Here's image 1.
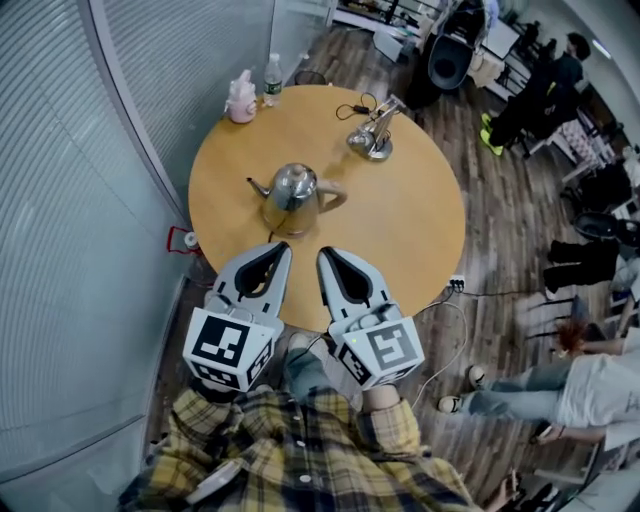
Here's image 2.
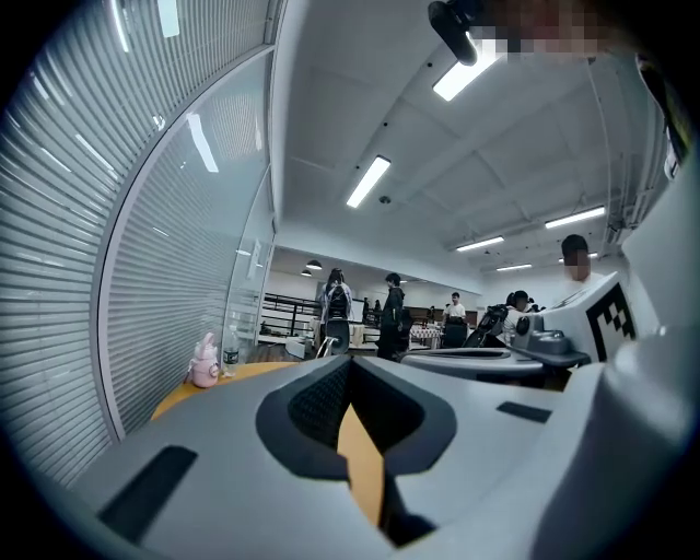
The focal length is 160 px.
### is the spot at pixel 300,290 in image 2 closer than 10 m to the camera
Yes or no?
yes

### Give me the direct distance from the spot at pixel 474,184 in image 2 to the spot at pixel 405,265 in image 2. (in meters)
2.6

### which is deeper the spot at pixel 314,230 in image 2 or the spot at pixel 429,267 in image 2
spot at pixel 429,267 in image 2

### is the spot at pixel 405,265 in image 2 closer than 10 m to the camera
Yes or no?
yes

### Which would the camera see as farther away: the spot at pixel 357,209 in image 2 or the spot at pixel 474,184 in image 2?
spot at pixel 357,209 in image 2

